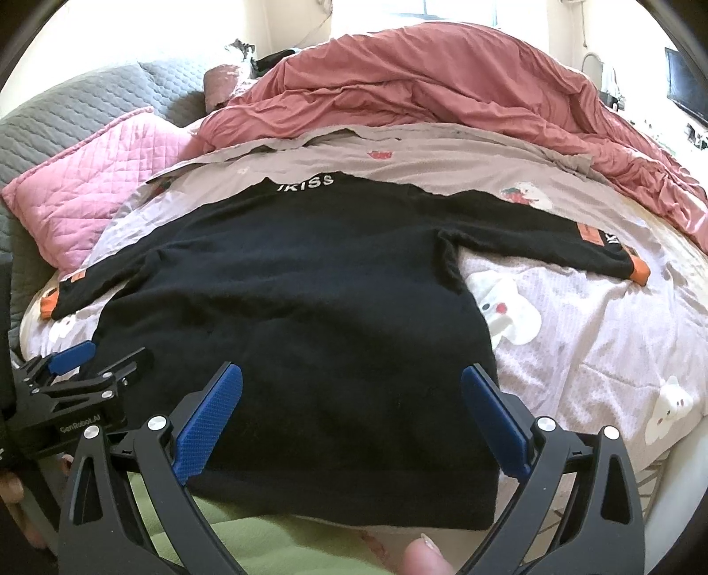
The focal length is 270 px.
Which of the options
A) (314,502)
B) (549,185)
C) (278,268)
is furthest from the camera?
(549,185)

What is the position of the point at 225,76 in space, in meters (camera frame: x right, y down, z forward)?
(-0.578, -0.986, 0.856)

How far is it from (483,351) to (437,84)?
0.708m

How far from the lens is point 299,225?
0.345 metres

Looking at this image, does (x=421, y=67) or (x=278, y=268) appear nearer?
(x=278, y=268)

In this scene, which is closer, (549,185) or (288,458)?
(288,458)

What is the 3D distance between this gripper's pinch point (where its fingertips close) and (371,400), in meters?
0.060

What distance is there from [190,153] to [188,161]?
0.204 meters

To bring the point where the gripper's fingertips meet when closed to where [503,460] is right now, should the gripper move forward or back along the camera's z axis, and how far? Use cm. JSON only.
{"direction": "back", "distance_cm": 6.4}

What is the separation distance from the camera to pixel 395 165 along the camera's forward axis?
450mm

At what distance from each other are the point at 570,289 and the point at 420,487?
242mm

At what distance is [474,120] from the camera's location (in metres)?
0.538

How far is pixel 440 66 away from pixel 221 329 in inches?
30.21

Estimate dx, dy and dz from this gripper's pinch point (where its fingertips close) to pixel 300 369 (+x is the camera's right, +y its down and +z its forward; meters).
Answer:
(-0.039, 0.021, 0.063)

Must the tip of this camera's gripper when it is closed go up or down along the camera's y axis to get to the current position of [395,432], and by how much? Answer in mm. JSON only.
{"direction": "down", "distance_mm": 56}

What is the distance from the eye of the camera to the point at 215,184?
51.9 centimetres

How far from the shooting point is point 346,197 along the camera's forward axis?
38.5 cm

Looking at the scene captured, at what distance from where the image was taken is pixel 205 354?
20.6 centimetres

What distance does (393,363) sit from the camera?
7.39 inches

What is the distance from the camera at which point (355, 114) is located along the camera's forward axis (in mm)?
631

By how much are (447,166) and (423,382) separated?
426mm

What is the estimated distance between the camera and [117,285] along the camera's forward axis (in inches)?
11.95

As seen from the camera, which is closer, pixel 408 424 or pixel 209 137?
pixel 408 424

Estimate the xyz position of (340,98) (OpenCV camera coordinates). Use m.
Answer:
(-0.031, -0.515, 0.594)

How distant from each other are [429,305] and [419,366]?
6.0cm

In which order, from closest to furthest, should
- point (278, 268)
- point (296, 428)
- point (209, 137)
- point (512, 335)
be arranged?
point (296, 428) → point (512, 335) → point (278, 268) → point (209, 137)

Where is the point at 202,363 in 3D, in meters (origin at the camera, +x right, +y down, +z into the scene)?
(-0.126, 0.061, 0.201)
